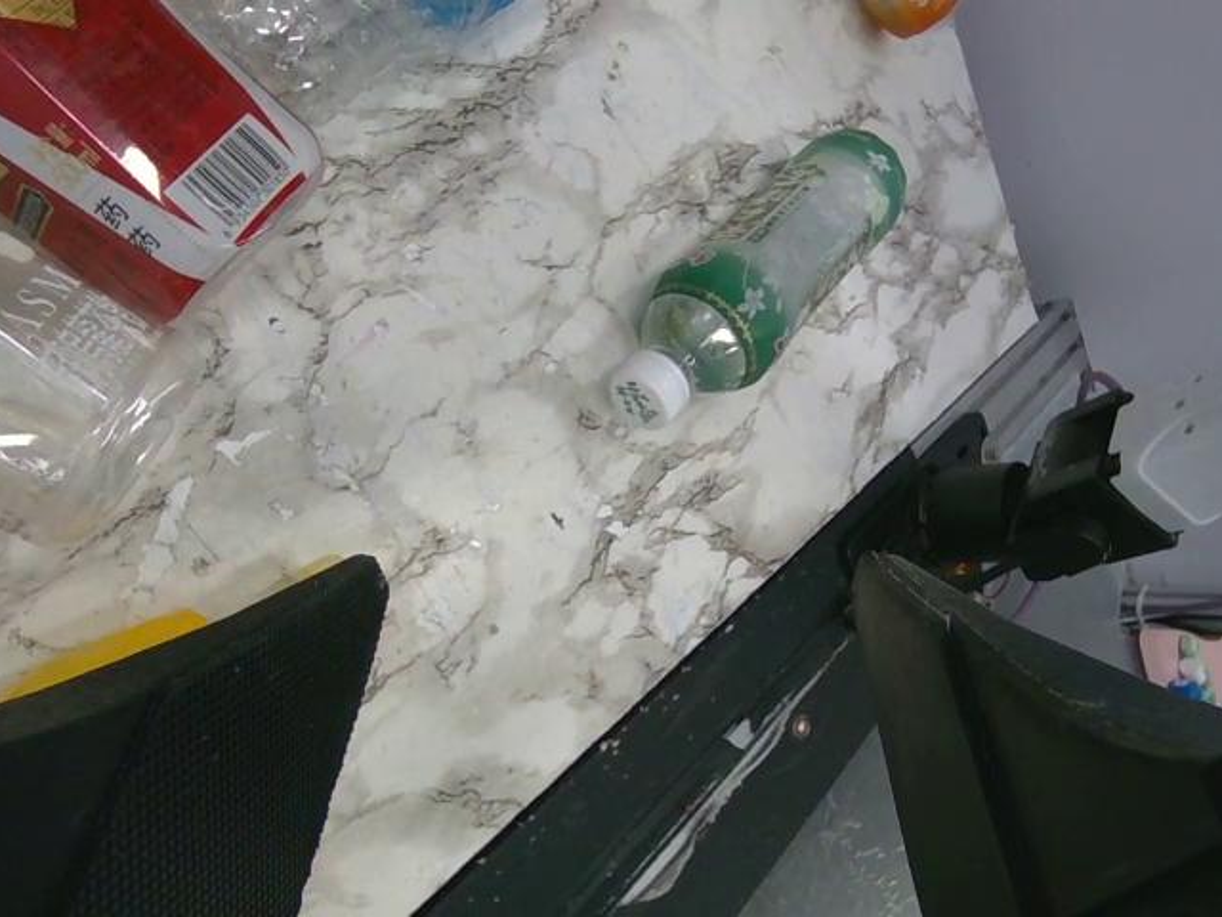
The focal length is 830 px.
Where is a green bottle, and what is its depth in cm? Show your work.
Pixel: (776, 249)
Edges: (710, 238), (799, 328)
Size in the image = sqrt((799 - 710)^2 + (328 - 238)^2) = 127 px
True size ≈ 5.6 cm
Depth = focal length * true size / size in the image = 830 * 5.6 / 127 = 36.6 cm
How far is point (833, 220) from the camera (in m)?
0.40
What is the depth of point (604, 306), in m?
0.38
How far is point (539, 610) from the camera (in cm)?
34.3
